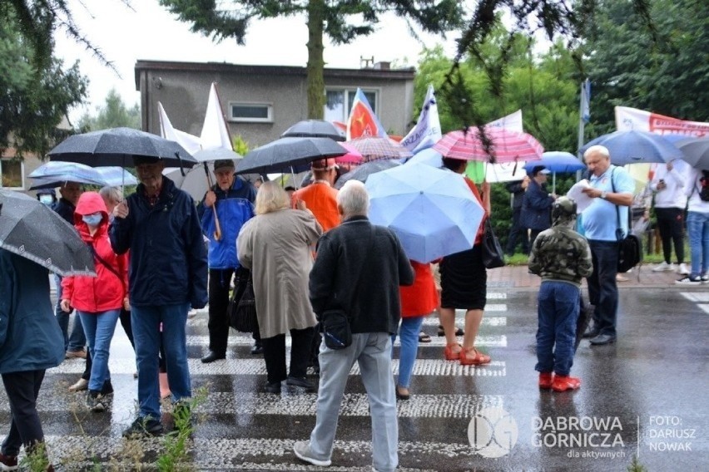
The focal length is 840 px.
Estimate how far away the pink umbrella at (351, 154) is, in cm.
1093.0
